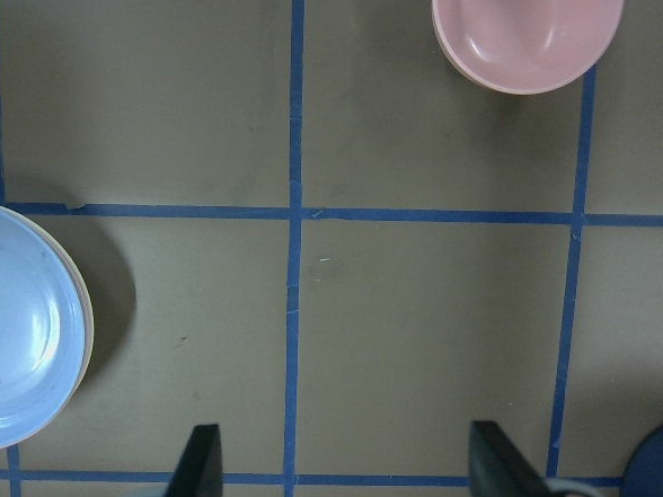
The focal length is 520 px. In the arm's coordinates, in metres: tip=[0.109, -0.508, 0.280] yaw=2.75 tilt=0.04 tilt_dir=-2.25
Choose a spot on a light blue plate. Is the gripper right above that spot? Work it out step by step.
Light blue plate: pixel (12, 317)
Spot straight below the gripper: (316, 298)
Offset right in the image: about -0.254 m
Offset up in the image: about -0.009 m
Image right, in the arm's axes = (cos(yaw), sin(yaw)) = (cos(2.75), sin(2.75)) = (-0.924, 0.382)
Image up, in the arm's axes = (-sin(yaw), cos(yaw)) = (-0.382, -0.924)
Move = offset right * image right + offset up * image up = -0.254 * (-0.924, 0.382) + (-0.009) * (-0.382, -0.924) = (0.238, -0.089) m
Goal = tip + move = (0.109, -0.508) + (0.238, -0.089) = (0.347, -0.597) m
Distance to move = sqrt(0.238^2 + (-0.089)^2) = 0.254 m
Lined up (within 0.02 m)? 0.254 >= 0.02, so no
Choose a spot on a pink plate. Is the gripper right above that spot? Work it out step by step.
Pink plate: pixel (516, 38)
Spot straight below the gripper: (316, 298)
Offset right in the image: about 0.162 m
Offset up in the image: about 0.205 m
Image right, in the arm's axes = (cos(yaw), sin(yaw)) = (cos(2.75), sin(2.75)) = (-0.924, 0.382)
Image up, in the arm's axes = (-sin(yaw), cos(yaw)) = (-0.382, -0.924)
Move = offset right * image right + offset up * image up = 0.162 * (-0.924, 0.382) + 0.205 * (-0.382, -0.924) = (-0.228, -0.128) m
Goal = tip + move = (0.109, -0.508) + (-0.228, -0.128) = (-0.119, -0.636) m
Distance to move = sqrt((-0.228)^2 + (-0.128)^2) = 0.261 m
Lined up (within 0.02 m)? 0.261 >= 0.02, so no
